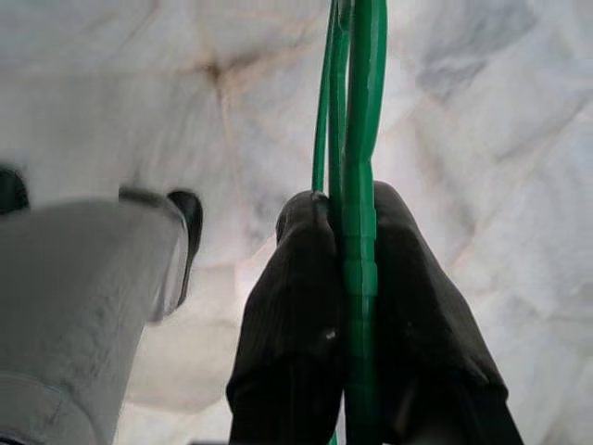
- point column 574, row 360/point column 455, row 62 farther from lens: Point column 574, row 360.
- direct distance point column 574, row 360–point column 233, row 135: 34.9 inches.
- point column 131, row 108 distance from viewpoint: 22.5 inches.
